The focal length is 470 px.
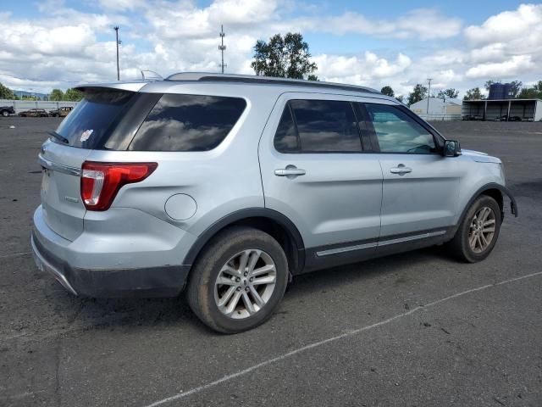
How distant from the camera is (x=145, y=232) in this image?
9.91 ft

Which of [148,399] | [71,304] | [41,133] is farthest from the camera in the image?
[41,133]

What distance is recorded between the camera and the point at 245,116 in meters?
3.47

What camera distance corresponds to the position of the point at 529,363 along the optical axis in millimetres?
3105

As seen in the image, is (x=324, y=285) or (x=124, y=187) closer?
(x=124, y=187)

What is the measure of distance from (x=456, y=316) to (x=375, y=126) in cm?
176

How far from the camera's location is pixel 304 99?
386 centimetres

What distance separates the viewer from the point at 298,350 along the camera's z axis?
3242mm

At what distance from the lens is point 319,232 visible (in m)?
3.78

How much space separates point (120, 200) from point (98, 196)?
0.46 feet

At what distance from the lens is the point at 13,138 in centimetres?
2248

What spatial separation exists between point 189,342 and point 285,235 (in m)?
1.08

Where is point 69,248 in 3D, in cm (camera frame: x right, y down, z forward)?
(-129, 29, 303)

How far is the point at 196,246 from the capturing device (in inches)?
125

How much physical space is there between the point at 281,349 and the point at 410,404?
0.93m

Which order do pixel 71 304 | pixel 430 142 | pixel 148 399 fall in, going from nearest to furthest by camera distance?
pixel 148 399 → pixel 71 304 → pixel 430 142

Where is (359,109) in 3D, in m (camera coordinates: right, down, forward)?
(0.79, -0.83, 4.19)

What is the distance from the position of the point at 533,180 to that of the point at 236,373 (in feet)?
36.2

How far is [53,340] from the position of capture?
3.35m

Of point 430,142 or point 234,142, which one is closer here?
point 234,142

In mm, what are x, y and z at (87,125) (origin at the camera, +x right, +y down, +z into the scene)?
(-1292, -546, 3326)

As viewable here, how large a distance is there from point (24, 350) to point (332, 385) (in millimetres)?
2076

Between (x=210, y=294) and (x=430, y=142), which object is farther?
(x=430, y=142)
